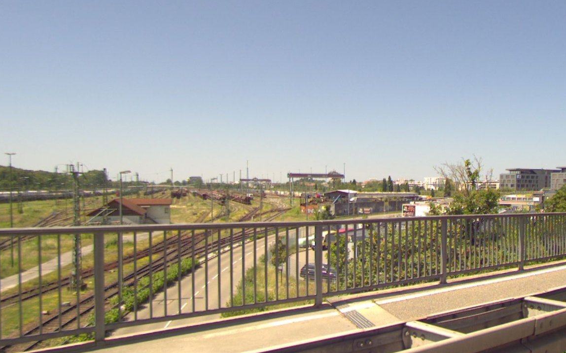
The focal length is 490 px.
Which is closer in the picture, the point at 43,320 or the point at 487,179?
the point at 487,179

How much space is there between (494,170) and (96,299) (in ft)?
124

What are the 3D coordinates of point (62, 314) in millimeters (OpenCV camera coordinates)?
(-16348, 10111, 38629)

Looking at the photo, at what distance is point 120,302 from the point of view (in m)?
39.7

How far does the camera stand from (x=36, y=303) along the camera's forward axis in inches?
1663

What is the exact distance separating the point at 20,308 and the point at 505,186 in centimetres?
3810

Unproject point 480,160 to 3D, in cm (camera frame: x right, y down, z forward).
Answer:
(758, -62, 1801)

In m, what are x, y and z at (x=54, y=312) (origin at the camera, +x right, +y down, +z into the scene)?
(-17.33, 10.14, 39.57)

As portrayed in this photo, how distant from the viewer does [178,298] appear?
4231 centimetres

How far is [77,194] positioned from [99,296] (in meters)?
9.39

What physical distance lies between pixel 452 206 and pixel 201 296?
30.3m

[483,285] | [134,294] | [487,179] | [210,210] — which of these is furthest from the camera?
[210,210]

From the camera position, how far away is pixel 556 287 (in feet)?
22.1

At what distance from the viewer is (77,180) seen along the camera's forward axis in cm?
4773

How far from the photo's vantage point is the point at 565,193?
45142 millimetres

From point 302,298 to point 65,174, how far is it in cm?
2519

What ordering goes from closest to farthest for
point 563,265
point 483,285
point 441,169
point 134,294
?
point 483,285 → point 563,265 → point 441,169 → point 134,294

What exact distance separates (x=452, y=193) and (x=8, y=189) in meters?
54.1

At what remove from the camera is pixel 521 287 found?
6.61m

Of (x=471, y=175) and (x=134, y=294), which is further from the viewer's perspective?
(x=134, y=294)

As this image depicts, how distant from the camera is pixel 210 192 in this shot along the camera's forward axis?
69670 millimetres

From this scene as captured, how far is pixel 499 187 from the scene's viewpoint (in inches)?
693
